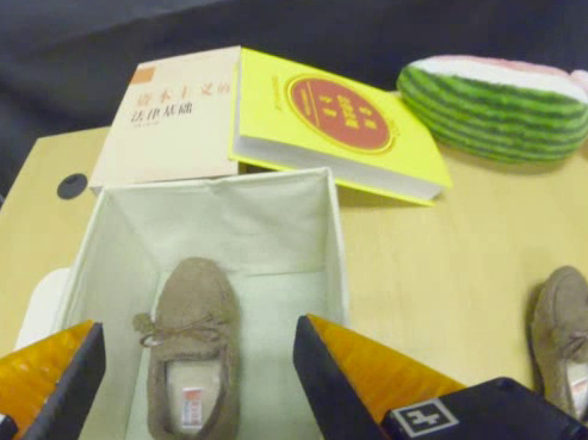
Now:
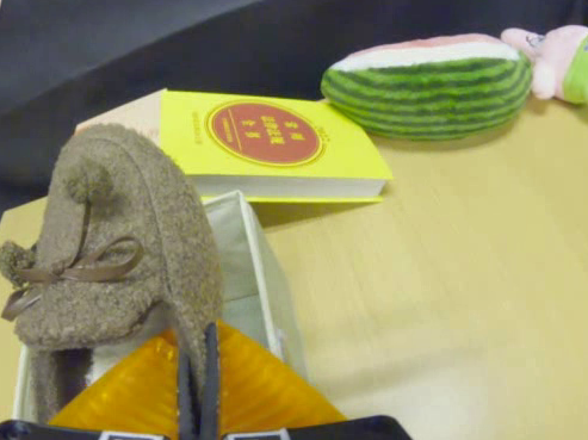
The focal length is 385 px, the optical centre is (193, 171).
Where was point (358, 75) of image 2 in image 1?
[441, 79]
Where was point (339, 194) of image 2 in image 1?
[398, 191]
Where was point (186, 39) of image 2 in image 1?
[272, 4]
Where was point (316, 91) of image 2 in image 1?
[391, 84]
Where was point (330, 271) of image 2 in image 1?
[370, 264]
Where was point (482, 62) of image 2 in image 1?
[559, 98]
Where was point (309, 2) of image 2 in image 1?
out of view
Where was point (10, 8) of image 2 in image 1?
out of view
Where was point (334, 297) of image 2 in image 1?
[369, 291]
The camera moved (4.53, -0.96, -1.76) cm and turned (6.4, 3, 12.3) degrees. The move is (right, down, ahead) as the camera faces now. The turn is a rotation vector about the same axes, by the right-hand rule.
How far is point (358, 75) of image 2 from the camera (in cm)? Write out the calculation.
In image 1: (441, 79)
Lens distortion: too large to triangulate
Estimated depth ≈ 43.1 cm
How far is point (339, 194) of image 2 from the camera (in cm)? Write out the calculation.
In image 1: (398, 191)
Lens distortion: too large to triangulate
Estimated depth ≈ 40.4 cm
